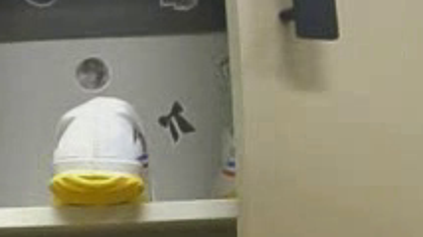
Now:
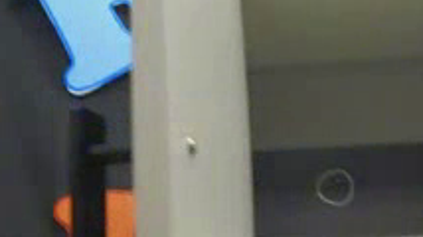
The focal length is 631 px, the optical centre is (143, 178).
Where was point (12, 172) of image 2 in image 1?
out of view
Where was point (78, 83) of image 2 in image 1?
out of view
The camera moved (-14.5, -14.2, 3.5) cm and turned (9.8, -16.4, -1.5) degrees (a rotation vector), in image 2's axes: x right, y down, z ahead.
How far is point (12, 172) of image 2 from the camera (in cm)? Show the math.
In image 1: out of view, so can't triangulate
Estimated depth ~ 106.9 cm
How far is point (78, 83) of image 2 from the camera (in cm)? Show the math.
In image 1: out of view, so can't triangulate
Estimated depth ~ 110.9 cm
